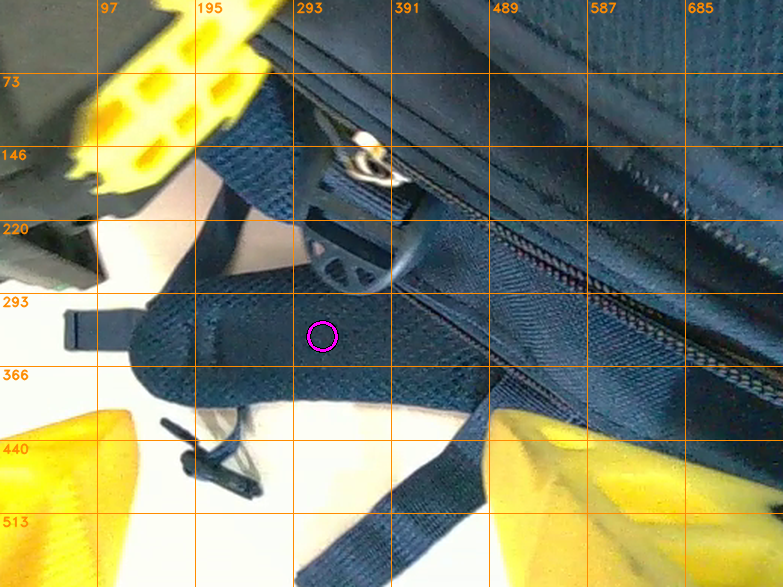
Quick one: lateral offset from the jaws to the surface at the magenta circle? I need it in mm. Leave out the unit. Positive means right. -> 5
